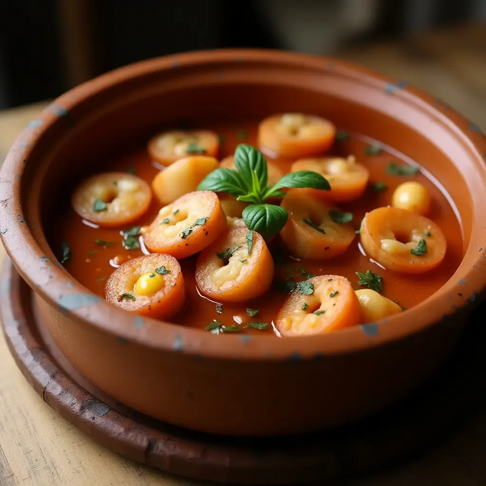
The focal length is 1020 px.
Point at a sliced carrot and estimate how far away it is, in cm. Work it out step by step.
Pixel: (186, 225)
Edges: (146, 246), (220, 206)
Span in the image = sqrt((220 - 146)^2 + (246 - 206)^2) = 84 px
True span ≈ 3.9 cm
Distance from the camera = focal length * true span / span in the image = 1020 * 3.9 / 84 = 47.4 cm
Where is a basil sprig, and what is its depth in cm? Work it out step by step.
Pixel: (258, 189)
Edges: (208, 174), (328, 190)
Span in the image = sqrt((328 - 208)^2 + (190 - 174)^2) = 121 px
True span ≈ 5.9 cm
Distance from the camera = focal length * true span / span in the image = 1020 * 5.9 / 121 = 49.7 cm
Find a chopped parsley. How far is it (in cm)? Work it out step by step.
Pixel: (401, 170)
Edges: (386, 168), (418, 171)
Span in the image = sqrt((418 - 386)^2 + (171 - 168)^2) = 32 px
True span ≈ 1.8 cm
Distance from the camera = focal length * true span / span in the image = 1020 * 1.8 / 32 = 57.4 cm
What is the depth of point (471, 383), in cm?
47.5
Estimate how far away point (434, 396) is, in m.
0.470
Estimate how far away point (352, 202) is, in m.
0.529
